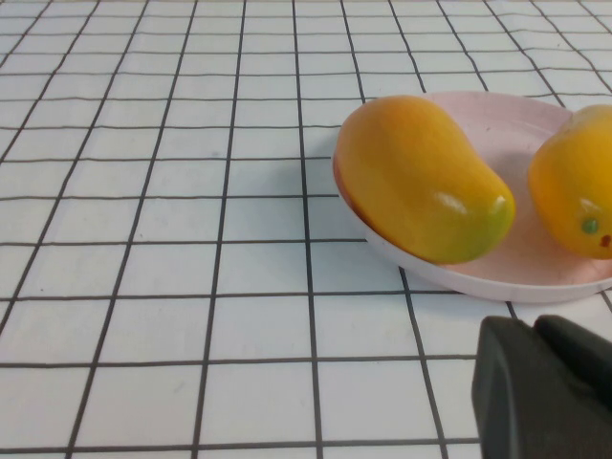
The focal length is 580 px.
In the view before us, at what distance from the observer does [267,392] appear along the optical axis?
246 mm

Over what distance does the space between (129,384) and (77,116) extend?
0.788ft

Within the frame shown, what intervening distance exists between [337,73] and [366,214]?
21.4cm

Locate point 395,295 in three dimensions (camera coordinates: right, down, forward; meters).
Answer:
(0.046, 0.029, 0.287)

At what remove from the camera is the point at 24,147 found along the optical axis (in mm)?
385

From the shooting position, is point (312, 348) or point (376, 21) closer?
point (312, 348)

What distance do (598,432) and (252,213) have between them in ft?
0.899

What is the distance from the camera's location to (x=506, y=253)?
0.305 meters

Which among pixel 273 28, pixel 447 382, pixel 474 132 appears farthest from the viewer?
pixel 273 28

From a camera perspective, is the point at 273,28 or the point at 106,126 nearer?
the point at 106,126

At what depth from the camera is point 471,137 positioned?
39.0cm

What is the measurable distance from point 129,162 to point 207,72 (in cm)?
13.2

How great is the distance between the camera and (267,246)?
1.029 ft

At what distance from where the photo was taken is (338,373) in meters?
0.252

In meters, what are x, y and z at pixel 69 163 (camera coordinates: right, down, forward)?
(-0.149, -0.048, 0.372)

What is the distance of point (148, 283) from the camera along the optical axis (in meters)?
0.293

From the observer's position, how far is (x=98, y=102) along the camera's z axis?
1.409 ft

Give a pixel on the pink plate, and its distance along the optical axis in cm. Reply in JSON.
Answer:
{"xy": [497, 281], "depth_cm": 26.8}
